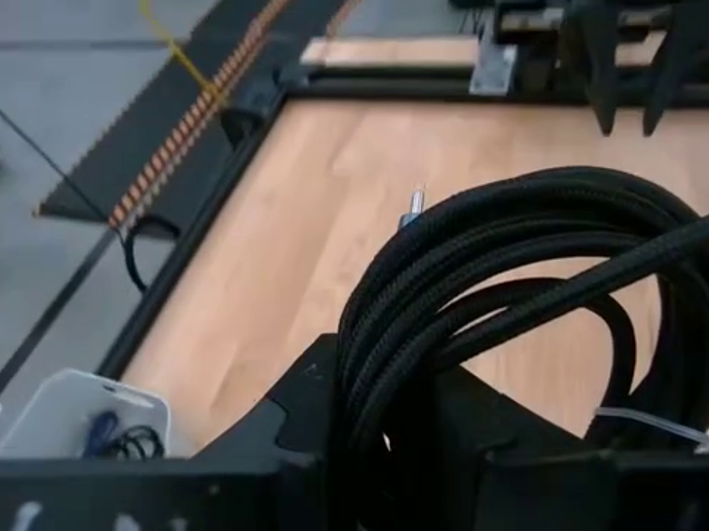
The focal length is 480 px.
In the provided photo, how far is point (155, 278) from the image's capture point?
54.9cm

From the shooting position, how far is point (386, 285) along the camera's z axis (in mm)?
89

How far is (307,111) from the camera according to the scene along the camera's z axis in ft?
2.405

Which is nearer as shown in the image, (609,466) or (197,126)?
(609,466)

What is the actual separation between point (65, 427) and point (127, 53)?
10.066 ft

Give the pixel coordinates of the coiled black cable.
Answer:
[548,280]

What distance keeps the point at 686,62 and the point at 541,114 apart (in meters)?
0.342

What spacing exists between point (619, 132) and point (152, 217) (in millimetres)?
1449

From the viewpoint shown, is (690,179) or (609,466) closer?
(609,466)

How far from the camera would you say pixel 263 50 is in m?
2.522

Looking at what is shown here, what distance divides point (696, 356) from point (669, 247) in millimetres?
32

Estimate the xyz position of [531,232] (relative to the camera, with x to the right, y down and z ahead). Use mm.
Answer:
(32, -6, 88)

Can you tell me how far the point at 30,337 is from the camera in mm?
1654

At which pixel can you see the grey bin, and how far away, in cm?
[76,428], 42.3 cm

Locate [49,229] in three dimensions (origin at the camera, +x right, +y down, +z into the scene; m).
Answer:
(-1.325, -0.157, 1.998)

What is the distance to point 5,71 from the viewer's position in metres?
2.979

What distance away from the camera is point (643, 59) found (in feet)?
2.162

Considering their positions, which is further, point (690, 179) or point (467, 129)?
point (467, 129)

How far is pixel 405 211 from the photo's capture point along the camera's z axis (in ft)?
1.891
